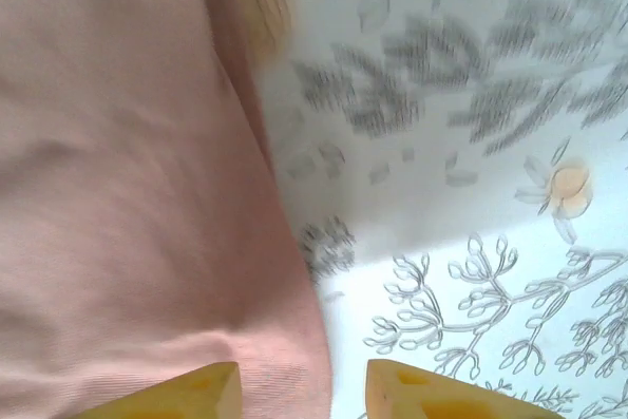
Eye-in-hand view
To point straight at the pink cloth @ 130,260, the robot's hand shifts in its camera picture up.
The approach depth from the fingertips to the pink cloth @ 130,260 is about 2.9 cm.
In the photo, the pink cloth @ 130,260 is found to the left of the gripper.
